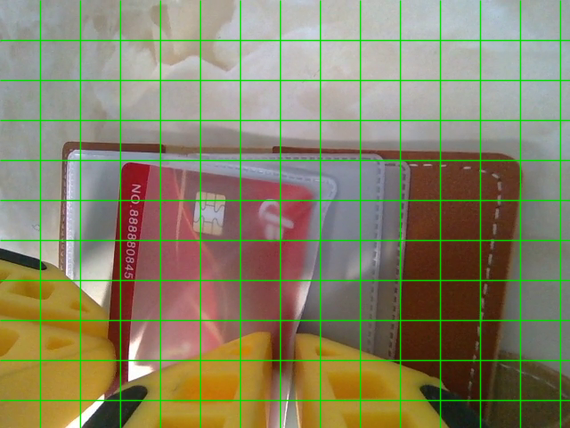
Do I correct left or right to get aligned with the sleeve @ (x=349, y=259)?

right

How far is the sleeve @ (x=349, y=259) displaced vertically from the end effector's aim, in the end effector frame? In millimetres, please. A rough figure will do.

24 millimeters up

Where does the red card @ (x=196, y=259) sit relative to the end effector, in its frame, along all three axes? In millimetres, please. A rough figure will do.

25 millimeters to the left / 21 millimeters up / 13 millimeters forward

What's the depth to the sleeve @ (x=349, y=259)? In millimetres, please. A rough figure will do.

89 millimeters

